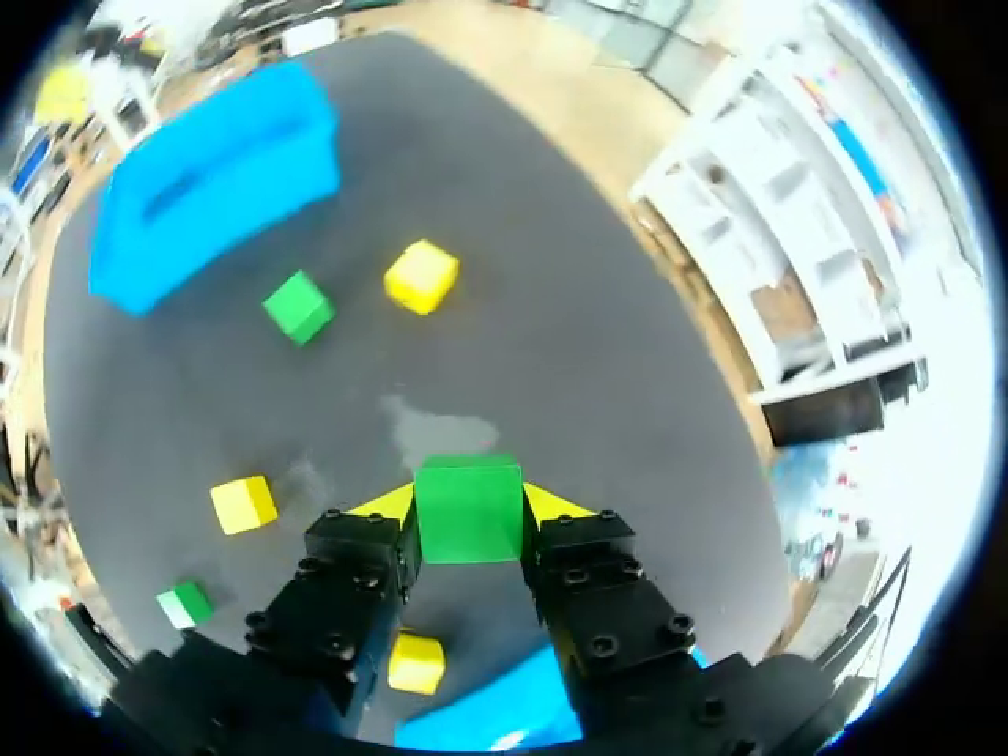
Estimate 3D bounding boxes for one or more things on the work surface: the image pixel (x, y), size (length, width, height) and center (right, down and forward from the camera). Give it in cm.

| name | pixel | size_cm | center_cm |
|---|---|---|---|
| yellow cube | [244, 504] | [3.9, 3.1, 2.9] | [-16.1, 8.2, 15.2] |
| yellow cube | [424, 273] | [4.0, 3.7, 2.5] | [-5.3, -6.5, 20.8] |

